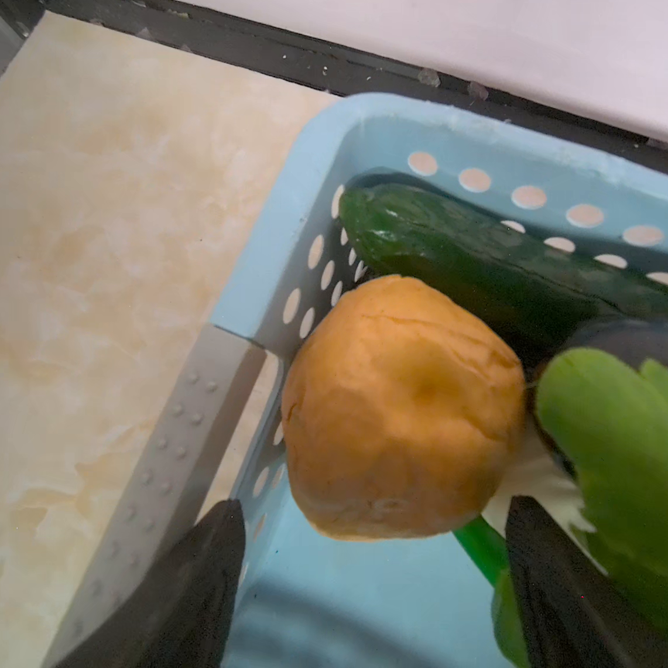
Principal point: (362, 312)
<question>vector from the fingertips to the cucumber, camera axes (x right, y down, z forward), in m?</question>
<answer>0.027, -0.063, 0.007</answer>
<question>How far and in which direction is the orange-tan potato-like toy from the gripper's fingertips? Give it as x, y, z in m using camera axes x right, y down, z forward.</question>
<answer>0.006, -0.029, -0.013</answer>
